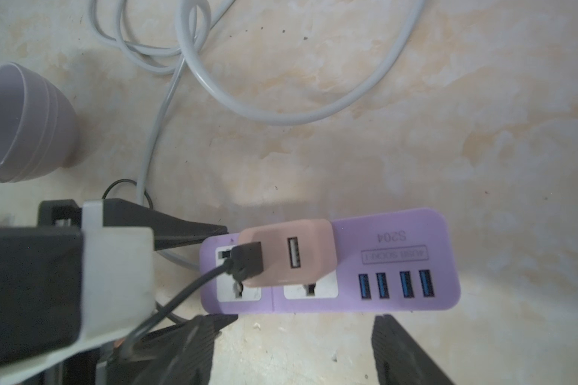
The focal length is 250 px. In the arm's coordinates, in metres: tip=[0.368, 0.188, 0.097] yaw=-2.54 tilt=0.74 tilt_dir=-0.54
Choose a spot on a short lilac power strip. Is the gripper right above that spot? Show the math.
Short lilac power strip: at (395, 273)
Where the gripper would land: (324, 287)
Gap right in the image ≈ 0.037 m
Gap up in the image ≈ 0.008 m
Image right, in the arm's axes = (cos(yaw), sin(yaw)) = (cos(-2.54), sin(-2.54)) = (-0.824, -0.566)
Image up, in the arm's axes = (-sin(yaw), cos(yaw)) = (0.566, -0.824)
Move = gap right · image right + gap up · image up = 0.037 · (-0.824, -0.566) + 0.008 · (0.566, -0.824) = (-0.026, -0.028) m
Target = tip + move = (0.368, 0.188) + (-0.026, -0.028) = (0.342, 0.160) m
Distance to move = √((-0.026)² + (-0.028)²) = 0.038 m
Lined up (within 0.02 m)? 0.038 ≥ 0.02, so no
